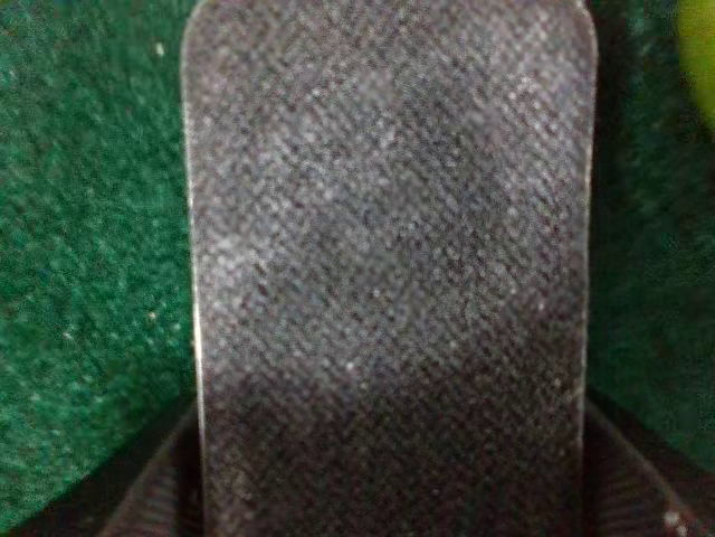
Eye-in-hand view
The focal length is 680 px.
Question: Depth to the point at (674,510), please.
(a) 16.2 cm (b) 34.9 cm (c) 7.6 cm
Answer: c

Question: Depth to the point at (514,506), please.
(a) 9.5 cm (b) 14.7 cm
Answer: a

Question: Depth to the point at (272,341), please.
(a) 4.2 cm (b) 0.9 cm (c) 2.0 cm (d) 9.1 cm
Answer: d

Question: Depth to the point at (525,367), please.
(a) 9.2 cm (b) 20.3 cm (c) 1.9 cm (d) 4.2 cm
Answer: a

